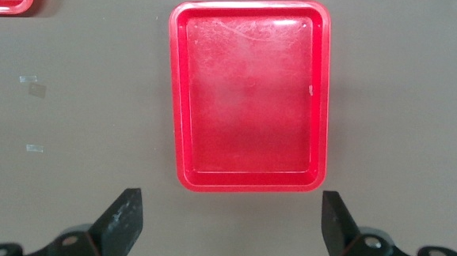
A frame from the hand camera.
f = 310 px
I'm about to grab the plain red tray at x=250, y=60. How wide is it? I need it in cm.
I'd estimate 26.8 centimetres.
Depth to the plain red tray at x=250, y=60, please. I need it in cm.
About 54.3 centimetres.
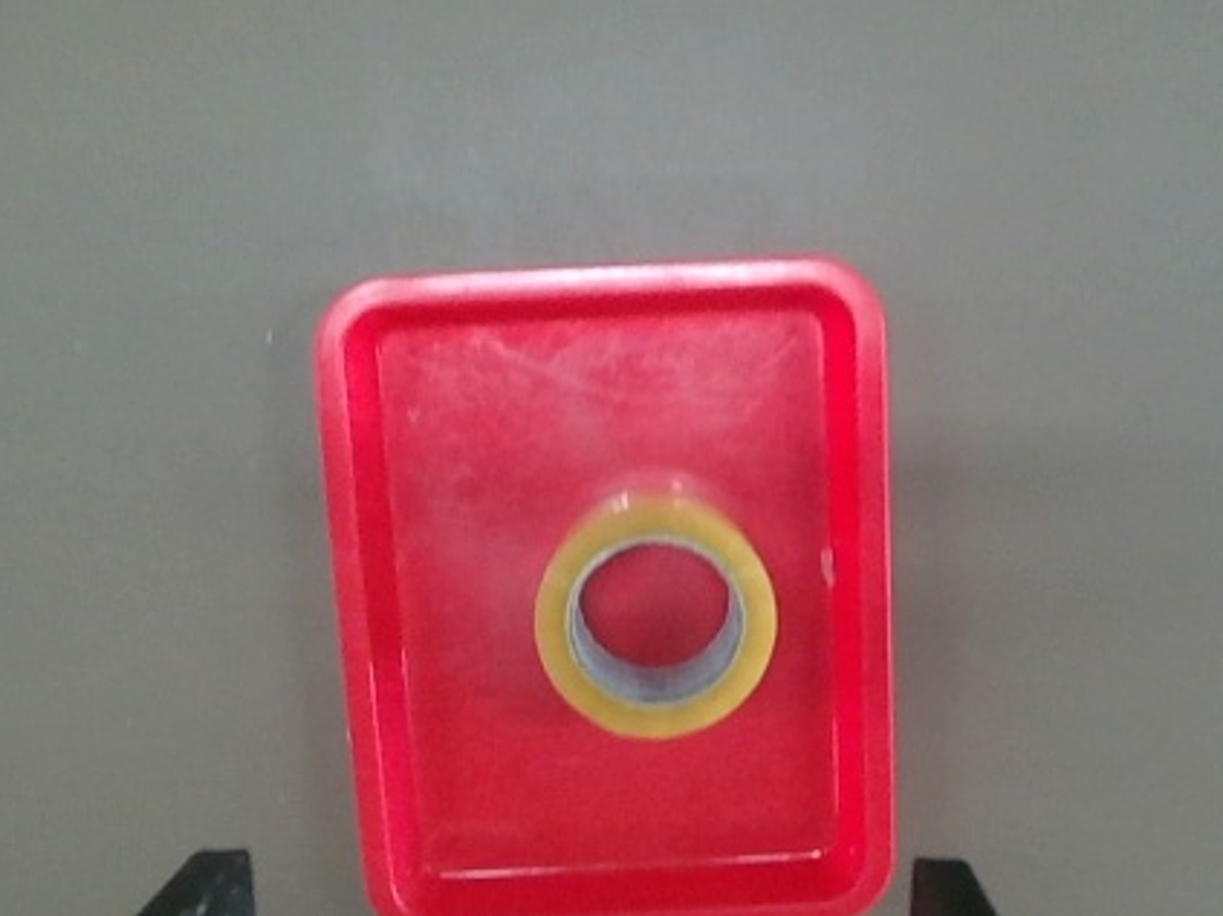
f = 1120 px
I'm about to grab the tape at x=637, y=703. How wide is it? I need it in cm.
I'd estimate 11.2 centimetres.
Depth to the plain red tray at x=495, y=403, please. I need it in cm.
About 55.5 centimetres.
